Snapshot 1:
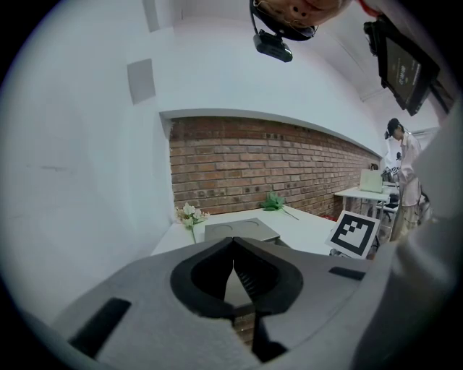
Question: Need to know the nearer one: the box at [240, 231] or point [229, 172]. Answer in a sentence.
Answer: The box at [240, 231] is closer to the camera.

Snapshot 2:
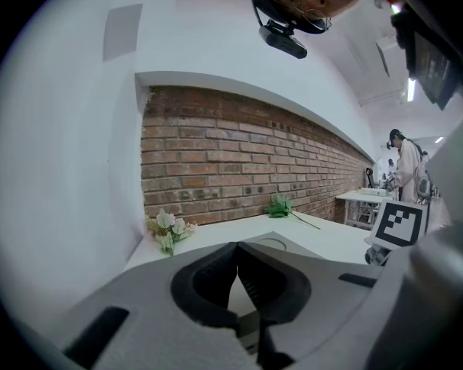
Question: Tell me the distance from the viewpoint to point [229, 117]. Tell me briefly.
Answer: 56.5 centimeters, roughly.

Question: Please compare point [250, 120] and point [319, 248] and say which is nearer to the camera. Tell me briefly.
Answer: Point [319, 248].

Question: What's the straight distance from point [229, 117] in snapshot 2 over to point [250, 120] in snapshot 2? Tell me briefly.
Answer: Close to 12.6 centimeters.

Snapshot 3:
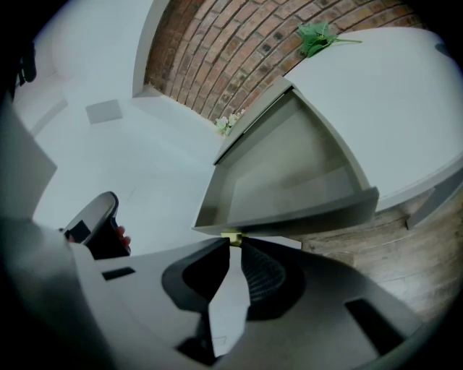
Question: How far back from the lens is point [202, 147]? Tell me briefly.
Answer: Close to 57.0 centimeters.

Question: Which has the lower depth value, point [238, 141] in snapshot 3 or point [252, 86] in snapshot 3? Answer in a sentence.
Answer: I'd say point [238, 141] in snapshot 3.

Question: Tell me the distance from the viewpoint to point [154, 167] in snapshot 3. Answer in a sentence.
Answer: It's about 52.3 centimeters away.

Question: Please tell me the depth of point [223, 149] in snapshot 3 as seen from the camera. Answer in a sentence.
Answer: I'd estimate 25.2 centimeters.

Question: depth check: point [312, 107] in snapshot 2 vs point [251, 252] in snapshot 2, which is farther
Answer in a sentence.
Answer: Point [312, 107] in snapshot 2 is the farther one.

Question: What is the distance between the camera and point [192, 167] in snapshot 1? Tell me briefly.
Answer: Approximately 69.2 centimeters.

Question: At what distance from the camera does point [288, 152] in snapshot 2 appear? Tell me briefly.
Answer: Approximately 71.6 centimeters.

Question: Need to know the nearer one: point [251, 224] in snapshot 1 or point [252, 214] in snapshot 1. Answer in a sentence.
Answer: The closer one is point [251, 224] in snapshot 1.

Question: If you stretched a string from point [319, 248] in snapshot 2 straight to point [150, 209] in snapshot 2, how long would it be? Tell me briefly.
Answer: About 66.2 centimeters.

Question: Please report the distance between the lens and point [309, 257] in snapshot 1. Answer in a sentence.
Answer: It's roughly 5.5 centimeters from the lens.

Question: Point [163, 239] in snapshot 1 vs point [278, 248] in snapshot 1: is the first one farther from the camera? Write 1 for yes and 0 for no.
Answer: 1

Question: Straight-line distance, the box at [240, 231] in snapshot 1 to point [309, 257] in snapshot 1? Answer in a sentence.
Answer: They're about 35.1 centimeters apart.

